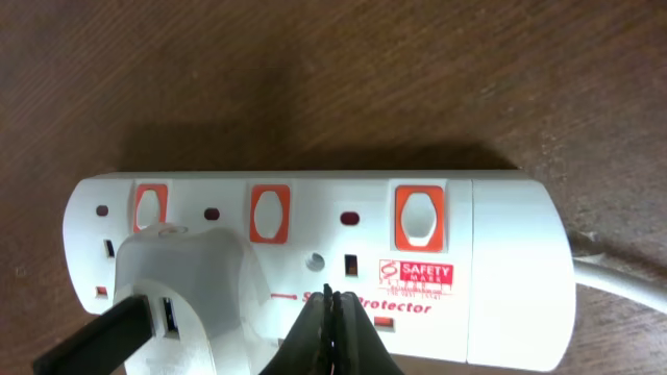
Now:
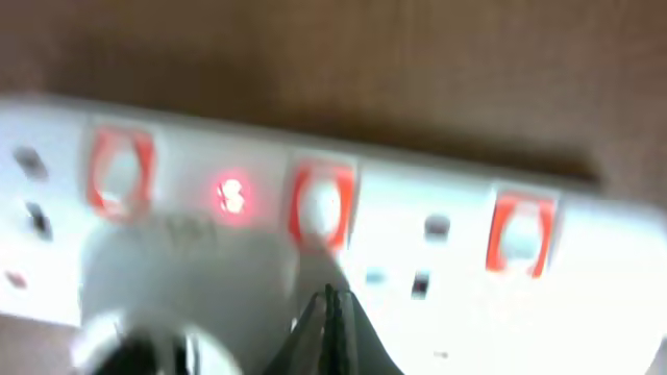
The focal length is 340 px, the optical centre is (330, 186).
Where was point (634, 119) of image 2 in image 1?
[508, 111]
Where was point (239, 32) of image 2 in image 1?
[218, 111]
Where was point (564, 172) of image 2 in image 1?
[467, 163]
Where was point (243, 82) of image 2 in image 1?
[225, 141]
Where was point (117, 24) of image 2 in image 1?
[152, 121]
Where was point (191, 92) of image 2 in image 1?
[196, 154]
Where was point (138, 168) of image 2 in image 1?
[159, 203]
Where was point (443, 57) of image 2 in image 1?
[348, 97]
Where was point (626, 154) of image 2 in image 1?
[514, 139]
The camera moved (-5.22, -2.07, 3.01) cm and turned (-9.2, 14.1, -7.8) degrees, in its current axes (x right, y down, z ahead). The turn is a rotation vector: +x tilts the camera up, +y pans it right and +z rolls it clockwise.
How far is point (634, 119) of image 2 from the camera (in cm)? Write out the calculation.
Same point in image 1: (508, 111)
Lens distortion: small
Without the rotation = (508, 111) rotated by (9.2, -14.1, 7.8) degrees = (428, 80)
Shift in x = 428 - 634 = -206 px
Pixels from centre = 428 - 330 = 98 px
Depth = (focal length × move right - pixels from centre × move ahead) / shift = (340 × (-5.22) - 98 × 3.01) / (-206) = (-1774.8 - 294.98) / (-206) = -2069.78 / (-206) = 10.0 cm
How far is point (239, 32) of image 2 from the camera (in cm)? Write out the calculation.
Same point in image 1: (218, 111)
Lens distortion: small
Without the rotation = (218, 111) rotated by (9.2, -14.1, 7.8) degrees = (123, 13)
Shift in x = 123 - 239 = -116 px
Pixels from centre = 123 - 330 = -207 px
Depth = (focal length × move right - pixels from centre × move ahead) / shift = (340 × (-5.22) - (-207) × 3.01) / (-116) = (-1774.8 - (-623.07)) / (-116) = -1151.73 / (-116) = 9.9 cm
